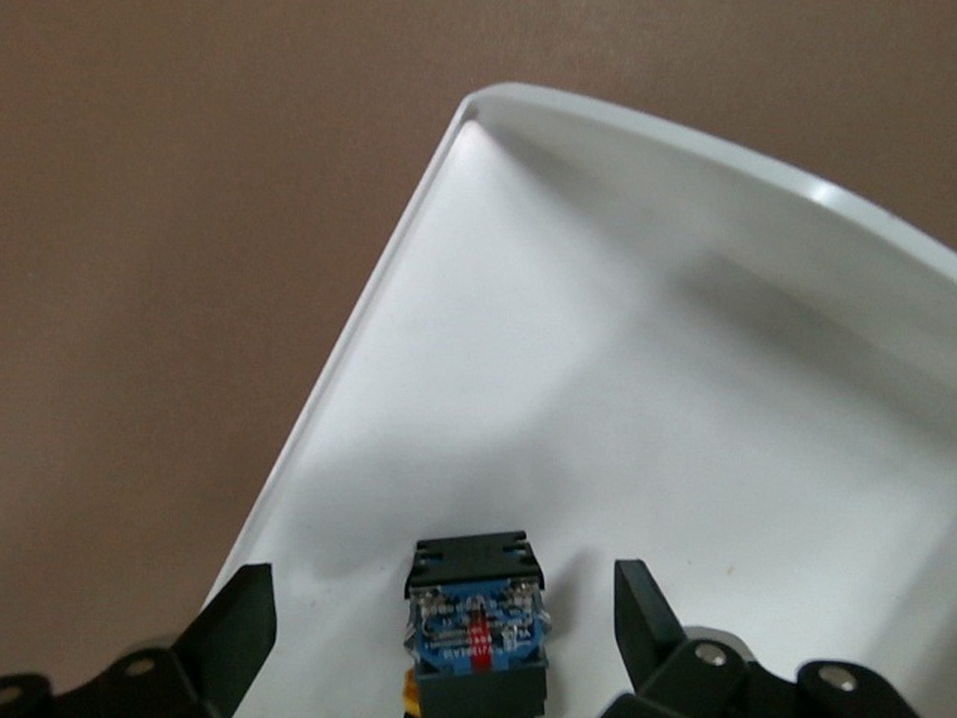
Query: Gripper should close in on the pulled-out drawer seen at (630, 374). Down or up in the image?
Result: up
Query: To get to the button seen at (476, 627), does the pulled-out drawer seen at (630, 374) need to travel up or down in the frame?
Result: down
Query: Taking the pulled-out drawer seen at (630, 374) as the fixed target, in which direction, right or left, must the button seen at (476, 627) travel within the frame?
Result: right
